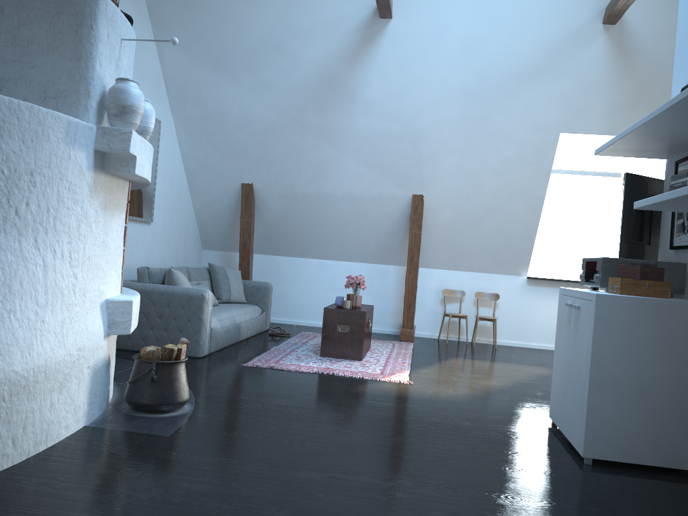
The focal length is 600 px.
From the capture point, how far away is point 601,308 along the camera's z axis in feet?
10.5

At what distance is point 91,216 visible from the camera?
3194 mm

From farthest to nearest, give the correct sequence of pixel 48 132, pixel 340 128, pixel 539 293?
pixel 539 293 → pixel 340 128 → pixel 48 132

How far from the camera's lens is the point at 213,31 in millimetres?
6509

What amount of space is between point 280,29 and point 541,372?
451 cm

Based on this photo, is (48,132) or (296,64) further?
(296,64)

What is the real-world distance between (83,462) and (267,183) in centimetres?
540

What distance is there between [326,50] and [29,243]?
4.45 meters

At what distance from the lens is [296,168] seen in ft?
24.6

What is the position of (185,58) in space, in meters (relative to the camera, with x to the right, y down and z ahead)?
(-1.80, -2.27, 6.76)

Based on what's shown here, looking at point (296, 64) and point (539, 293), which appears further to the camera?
point (539, 293)

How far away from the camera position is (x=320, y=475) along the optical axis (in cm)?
272

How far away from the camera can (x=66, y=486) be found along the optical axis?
7.80ft

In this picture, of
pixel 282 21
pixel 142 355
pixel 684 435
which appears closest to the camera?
pixel 684 435

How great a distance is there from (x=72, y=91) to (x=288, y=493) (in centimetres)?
232

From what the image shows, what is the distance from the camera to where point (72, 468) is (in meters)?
2.56

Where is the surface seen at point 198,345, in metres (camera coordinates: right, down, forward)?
(-1.30, 0.78, 5.31)

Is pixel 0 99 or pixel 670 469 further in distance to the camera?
pixel 670 469

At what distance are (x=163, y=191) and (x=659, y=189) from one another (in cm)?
538

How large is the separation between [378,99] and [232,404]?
13.5 ft

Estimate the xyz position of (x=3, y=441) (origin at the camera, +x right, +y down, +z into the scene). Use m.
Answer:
(-1.42, 0.76, 2.48)

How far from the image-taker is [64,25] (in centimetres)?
316

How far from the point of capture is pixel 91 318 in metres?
3.20
